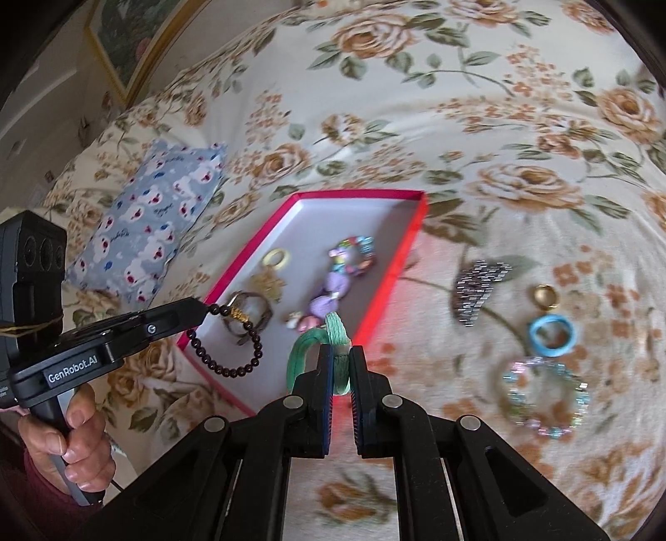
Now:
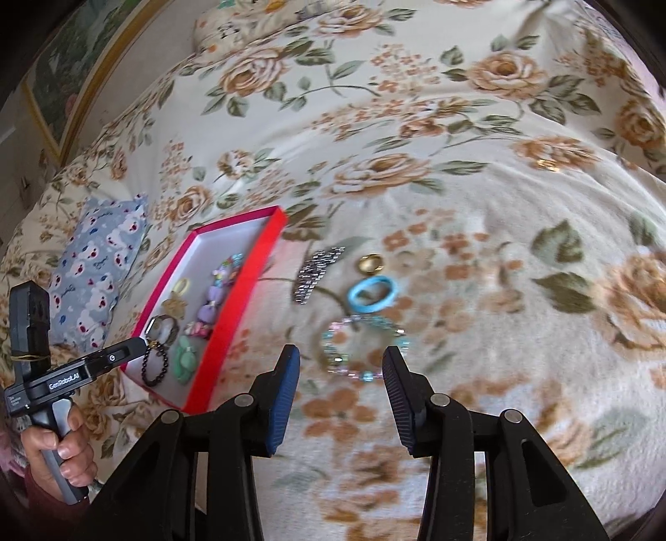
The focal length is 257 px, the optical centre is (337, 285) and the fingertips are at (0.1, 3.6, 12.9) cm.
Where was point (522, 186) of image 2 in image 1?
[659, 248]
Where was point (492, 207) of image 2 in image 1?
[640, 264]
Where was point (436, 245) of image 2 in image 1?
[602, 293]
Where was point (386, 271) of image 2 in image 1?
[559, 309]
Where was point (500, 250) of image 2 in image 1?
[648, 315]
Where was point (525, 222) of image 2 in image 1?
[663, 289]
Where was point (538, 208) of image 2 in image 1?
out of view
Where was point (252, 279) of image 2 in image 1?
[395, 276]
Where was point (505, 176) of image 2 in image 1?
[646, 232]
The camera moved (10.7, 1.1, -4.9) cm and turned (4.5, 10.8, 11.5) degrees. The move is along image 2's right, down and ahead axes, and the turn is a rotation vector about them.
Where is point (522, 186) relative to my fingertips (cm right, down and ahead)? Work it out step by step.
Same point in image 1: (659, 248)
Lens distortion: too large to triangulate
Estimated depth ≈ 20.8 cm
Right of the camera ≈ 19.8 cm
Down from the camera ≈ -10.6 cm
From the fingertips = (right, down, depth) - fingertips = (19.8, -10.6, 20.8) - (0.1, 3.6, 12.9) = (19.7, -14.2, 7.9) cm
Is that point where the fingertips would close? no
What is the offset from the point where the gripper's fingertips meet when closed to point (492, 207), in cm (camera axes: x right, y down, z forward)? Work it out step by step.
Same point in image 1: (640, 264)
Lens distortion: too large to triangulate
Estimated depth ≈ 21.2 cm
Right of the camera ≈ 15.2 cm
Down from the camera ≈ -7.7 cm
From the fingertips = (right, down, depth) - fingertips = (15.2, -7.7, 21.2) - (0.1, 3.6, 12.9) = (15.1, -11.3, 8.3) cm
Is that point where the fingertips would close? no
